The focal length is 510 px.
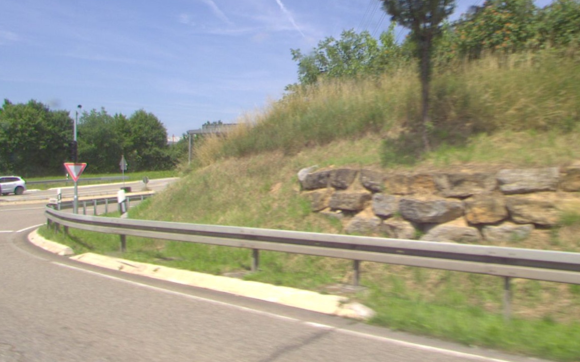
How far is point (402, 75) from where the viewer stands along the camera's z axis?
1265 centimetres

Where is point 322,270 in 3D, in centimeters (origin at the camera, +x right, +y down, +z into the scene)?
(57, 147, 861)

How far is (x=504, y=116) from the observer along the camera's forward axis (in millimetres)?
9571

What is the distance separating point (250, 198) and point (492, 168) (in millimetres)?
7224

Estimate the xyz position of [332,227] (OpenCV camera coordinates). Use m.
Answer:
(0.85, 0.86, 9.87)

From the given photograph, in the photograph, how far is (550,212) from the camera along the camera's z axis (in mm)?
6898

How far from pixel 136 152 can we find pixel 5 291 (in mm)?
72038

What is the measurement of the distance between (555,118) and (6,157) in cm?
6850

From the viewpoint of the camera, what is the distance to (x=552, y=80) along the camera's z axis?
9.39m

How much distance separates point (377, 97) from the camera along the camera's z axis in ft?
44.0

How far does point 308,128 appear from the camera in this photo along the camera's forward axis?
48.1ft

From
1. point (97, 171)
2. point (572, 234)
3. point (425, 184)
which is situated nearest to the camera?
point (572, 234)

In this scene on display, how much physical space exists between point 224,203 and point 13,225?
36.0 feet

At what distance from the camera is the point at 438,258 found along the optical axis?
18.9 feet

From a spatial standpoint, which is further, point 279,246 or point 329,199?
point 329,199

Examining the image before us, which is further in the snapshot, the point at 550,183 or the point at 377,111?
the point at 377,111

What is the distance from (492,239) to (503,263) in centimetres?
229

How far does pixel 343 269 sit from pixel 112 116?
72583 millimetres

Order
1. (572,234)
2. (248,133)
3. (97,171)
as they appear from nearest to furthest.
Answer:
(572,234) → (248,133) → (97,171)

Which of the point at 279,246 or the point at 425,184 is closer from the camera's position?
the point at 279,246

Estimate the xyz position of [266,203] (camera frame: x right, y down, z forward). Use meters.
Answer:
(-0.51, 0.52, 12.26)

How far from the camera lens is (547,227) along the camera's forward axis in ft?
23.4

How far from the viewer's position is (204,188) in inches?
638
